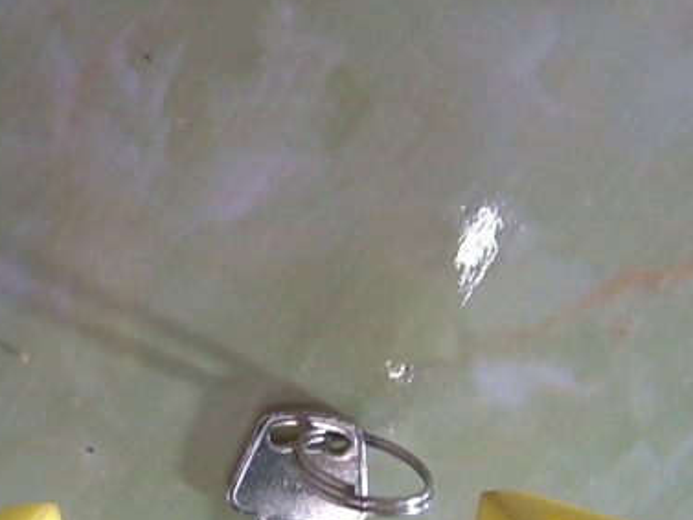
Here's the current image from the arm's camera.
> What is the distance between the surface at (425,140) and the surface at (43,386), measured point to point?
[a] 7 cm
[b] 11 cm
a
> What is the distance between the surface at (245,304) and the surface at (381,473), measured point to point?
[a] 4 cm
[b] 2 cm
a
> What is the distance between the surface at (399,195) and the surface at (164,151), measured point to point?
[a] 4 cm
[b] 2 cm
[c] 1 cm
a
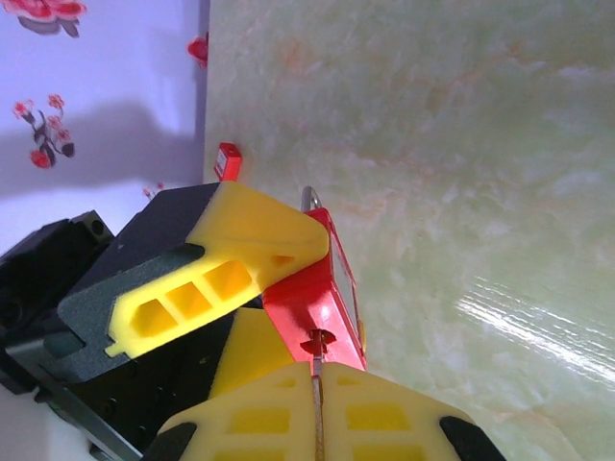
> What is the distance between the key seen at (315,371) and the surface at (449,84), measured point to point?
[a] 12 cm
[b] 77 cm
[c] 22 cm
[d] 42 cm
c
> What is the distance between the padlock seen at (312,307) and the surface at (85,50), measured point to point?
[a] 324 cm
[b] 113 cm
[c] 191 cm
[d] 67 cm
d
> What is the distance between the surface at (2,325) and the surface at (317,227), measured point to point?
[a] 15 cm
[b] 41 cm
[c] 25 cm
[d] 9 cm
d
